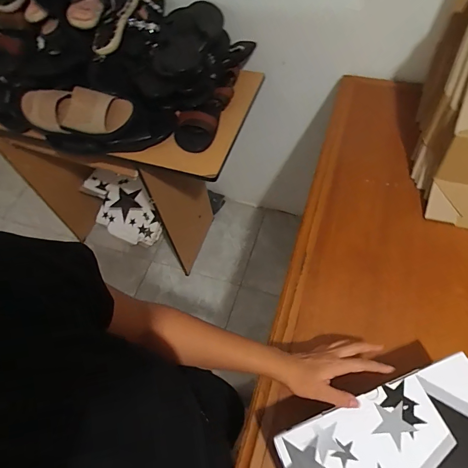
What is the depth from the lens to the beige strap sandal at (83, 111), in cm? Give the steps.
Edge pixels: (20, 106), (132, 112)
Actual size across the view ≈ 26.7 cm
Apparent size = √((132 - 20)² + (112 - 106)²) = 112 px
Focal length ≈ 360 px
Distance from the camera = focal length · actual size / apparent size = 360 · 26.7 / 112 = 85.8 cm
